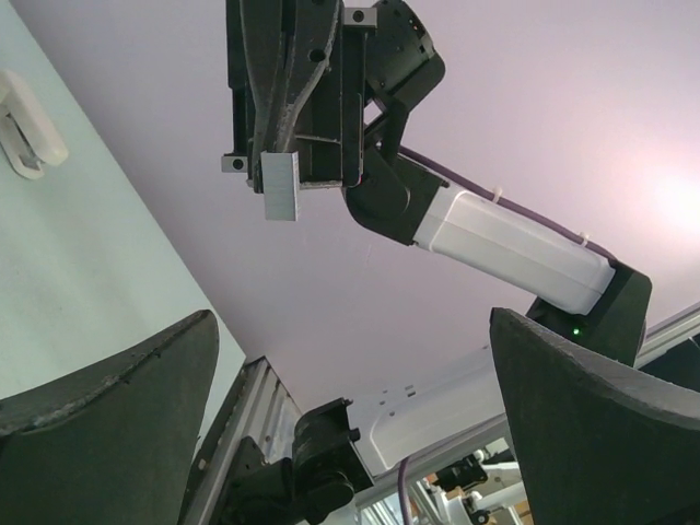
Operator: Is the small grey strip near (280, 187) further back in the scene than the spot at pixel (148, 494)? True or false?
Robot: True
Operator: Tell me the distance between the camera and the spot at pixel (352, 446). Reply in plain English.
Robot: Somewhere near 427 mm.
Operator: How much further from the camera does the spot at pixel (594, 50) appear to be than the spot at pixel (423, 442)? Reply in plain English.
Robot: Approximately 238 mm.
Operator: hey which is further back, the spot at pixel (79, 135) or the spot at pixel (560, 462)
Reply in plain English.
Robot: The more distant is the spot at pixel (79, 135).
